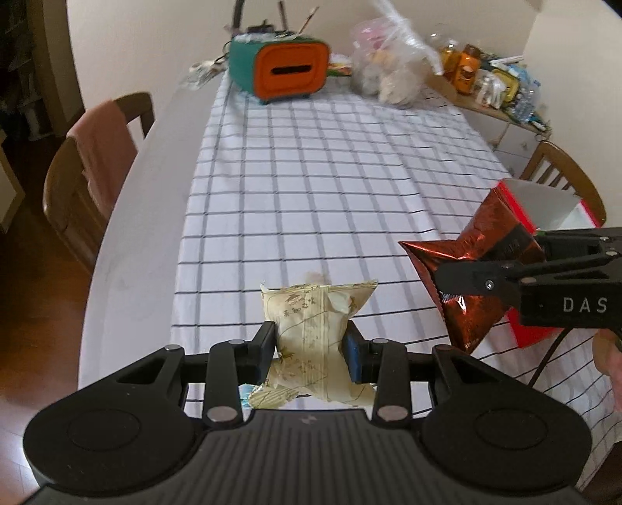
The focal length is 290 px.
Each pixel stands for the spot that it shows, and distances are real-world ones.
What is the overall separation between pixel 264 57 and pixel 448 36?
0.73m

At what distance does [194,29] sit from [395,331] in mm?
1019

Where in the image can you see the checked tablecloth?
(311, 175)

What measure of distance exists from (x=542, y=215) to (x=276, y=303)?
1.759 feet

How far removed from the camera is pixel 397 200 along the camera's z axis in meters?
0.43

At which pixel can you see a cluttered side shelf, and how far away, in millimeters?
[493,89], 711 millimeters

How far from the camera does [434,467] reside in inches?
1.59

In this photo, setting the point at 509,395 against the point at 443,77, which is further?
the point at 443,77

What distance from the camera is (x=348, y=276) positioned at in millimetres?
336

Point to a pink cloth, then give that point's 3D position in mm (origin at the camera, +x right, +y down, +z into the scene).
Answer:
(101, 155), at (-456, -227, 492)

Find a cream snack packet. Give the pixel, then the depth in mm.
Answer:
(313, 322), 130 mm

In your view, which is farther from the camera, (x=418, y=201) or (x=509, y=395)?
(x=418, y=201)

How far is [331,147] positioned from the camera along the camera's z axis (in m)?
0.49

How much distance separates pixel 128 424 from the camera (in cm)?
4.8

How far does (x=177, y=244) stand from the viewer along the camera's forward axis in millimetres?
332

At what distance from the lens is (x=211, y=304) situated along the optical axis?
0.29 metres

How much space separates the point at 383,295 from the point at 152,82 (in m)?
1.04

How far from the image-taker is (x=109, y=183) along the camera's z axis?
1.776ft

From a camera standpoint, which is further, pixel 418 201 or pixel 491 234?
pixel 418 201

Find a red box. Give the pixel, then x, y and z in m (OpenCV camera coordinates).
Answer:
[552, 213], at (0.467, -0.085, 0.405)

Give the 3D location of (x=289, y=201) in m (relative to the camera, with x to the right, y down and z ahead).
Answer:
(-0.026, -0.079, 0.396)

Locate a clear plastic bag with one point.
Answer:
(392,74)

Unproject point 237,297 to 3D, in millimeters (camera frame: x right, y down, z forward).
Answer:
(-75, 42, 302)
